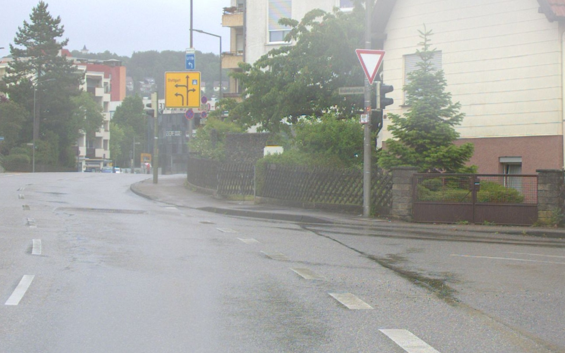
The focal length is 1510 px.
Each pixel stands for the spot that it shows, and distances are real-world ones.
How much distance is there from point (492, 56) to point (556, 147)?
329 cm

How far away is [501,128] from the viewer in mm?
34985

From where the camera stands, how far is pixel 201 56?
62.5 metres

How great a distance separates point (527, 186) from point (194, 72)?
29841 millimetres

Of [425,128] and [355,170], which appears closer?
[425,128]

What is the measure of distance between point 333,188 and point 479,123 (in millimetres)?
4478

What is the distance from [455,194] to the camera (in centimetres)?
3127

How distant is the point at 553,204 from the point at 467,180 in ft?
11.3

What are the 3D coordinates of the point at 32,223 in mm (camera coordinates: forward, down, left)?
(26178, 806, 4339)

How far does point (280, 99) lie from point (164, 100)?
70.0 ft

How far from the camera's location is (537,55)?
1328 inches

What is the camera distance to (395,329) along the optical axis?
1274 cm

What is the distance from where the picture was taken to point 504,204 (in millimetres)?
29782

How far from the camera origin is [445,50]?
3246 centimetres

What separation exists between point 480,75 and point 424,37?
269 cm

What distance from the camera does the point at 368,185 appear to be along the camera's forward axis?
32465 millimetres

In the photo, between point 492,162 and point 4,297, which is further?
point 492,162

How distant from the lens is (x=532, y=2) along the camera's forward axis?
3395cm

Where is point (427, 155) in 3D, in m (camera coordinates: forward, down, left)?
(31.88, -0.44, -3.06)

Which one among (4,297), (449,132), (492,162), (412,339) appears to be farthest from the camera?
(492,162)

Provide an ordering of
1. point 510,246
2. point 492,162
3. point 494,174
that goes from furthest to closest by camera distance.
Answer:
point 492,162 > point 494,174 > point 510,246

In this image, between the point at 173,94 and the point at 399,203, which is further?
the point at 173,94

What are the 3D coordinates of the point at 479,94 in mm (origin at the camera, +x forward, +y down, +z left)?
(35691, -1930, -4679)
